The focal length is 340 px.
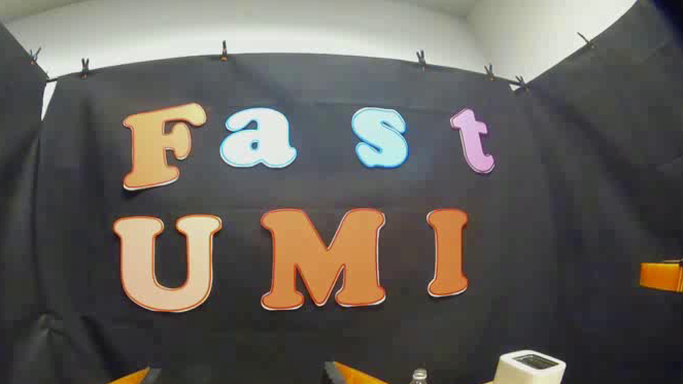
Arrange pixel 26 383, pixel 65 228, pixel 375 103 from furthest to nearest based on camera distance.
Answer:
pixel 375 103
pixel 65 228
pixel 26 383

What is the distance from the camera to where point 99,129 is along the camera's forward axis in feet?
2.75

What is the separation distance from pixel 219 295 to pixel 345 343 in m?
0.37

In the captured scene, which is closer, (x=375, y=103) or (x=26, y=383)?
(x=26, y=383)

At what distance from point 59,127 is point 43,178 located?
0.22 metres

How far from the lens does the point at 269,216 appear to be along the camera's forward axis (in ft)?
2.79

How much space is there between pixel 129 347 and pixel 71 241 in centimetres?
40.6

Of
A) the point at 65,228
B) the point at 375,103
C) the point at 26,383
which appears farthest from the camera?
the point at 375,103

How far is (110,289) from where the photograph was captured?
0.72 metres

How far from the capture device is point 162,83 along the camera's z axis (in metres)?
0.93

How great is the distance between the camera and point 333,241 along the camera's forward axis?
2.814 ft

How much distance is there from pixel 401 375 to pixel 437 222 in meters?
0.48

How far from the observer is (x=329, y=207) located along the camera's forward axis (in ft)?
2.91

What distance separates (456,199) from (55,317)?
1.25m

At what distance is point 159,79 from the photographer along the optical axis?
927 mm

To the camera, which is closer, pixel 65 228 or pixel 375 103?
pixel 65 228

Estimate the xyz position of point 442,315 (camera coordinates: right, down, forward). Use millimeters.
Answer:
(304, 367, 835)

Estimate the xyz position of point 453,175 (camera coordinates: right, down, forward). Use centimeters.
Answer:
(35.0, -6.2, 97.8)

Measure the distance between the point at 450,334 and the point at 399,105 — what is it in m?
0.78

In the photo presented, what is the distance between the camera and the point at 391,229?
89.3 centimetres

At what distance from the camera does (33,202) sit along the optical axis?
2.137 feet

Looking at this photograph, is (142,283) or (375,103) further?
(375,103)

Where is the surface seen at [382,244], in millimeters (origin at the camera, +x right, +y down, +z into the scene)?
(115, 155, 874)
